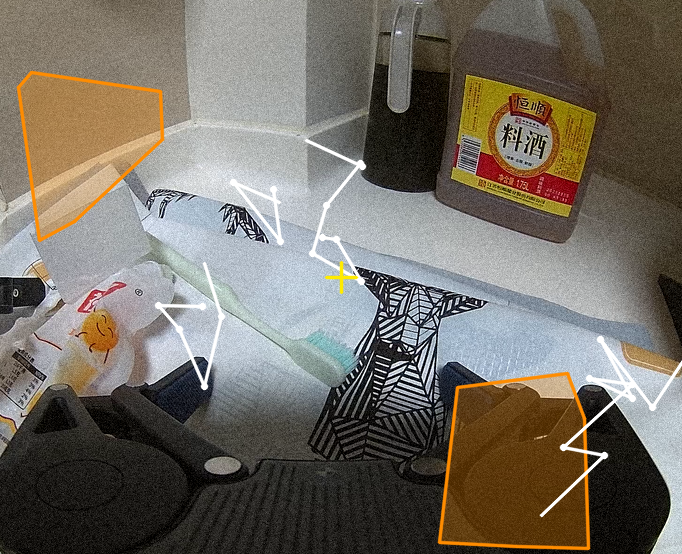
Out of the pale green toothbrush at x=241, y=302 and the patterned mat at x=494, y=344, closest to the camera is the patterned mat.
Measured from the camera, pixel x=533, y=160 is 0.242m away.
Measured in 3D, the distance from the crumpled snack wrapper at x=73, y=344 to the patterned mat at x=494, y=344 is 0.189m.
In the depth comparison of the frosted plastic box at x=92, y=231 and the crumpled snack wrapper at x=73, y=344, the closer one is the crumpled snack wrapper.
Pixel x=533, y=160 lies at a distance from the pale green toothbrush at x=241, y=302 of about 0.243m.
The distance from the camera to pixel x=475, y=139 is 0.261m.
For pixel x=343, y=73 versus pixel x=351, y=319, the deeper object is pixel x=343, y=73.
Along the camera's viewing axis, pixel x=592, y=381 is 0.128m out.
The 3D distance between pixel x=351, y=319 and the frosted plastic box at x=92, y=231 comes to 0.143m.
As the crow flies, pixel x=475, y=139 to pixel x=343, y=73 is 0.151m.
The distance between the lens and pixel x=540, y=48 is 0.196m.
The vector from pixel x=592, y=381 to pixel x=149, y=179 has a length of 0.383m.
